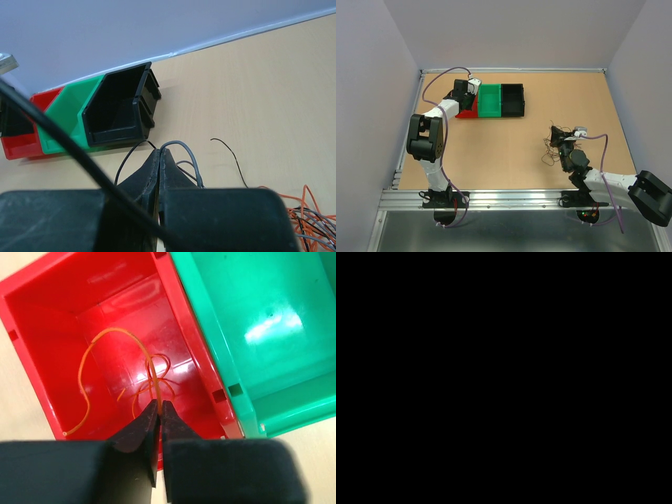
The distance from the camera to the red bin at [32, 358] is 13.9cm.
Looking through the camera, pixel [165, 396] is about 20.2cm away.
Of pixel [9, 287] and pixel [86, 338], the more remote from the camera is pixel [86, 338].
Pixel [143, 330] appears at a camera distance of 19.7cm.
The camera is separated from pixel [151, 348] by 19.8cm.
